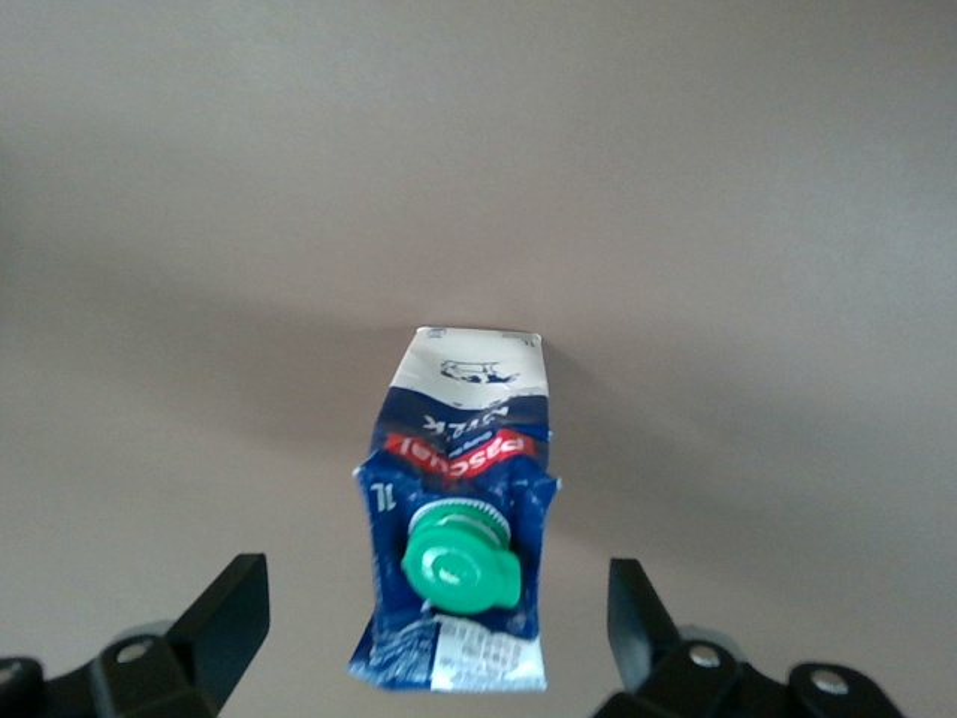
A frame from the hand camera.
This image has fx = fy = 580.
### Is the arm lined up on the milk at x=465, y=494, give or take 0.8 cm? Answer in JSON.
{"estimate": false}

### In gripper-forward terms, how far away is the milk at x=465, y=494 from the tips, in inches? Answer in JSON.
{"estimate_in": 0.5}

